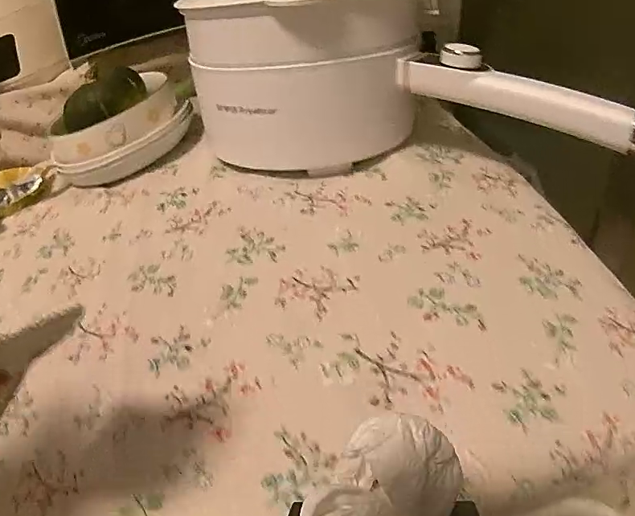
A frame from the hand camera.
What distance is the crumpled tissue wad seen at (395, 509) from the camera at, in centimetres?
9.4 centimetres.

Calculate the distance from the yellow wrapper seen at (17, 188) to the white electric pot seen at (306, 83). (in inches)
14.1 inches.

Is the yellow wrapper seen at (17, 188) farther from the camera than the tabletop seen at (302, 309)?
Yep.

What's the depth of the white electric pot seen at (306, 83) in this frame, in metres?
0.399 metres.

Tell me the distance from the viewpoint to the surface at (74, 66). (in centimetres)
60.0 centimetres.

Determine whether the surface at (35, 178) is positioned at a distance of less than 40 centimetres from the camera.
Nope.

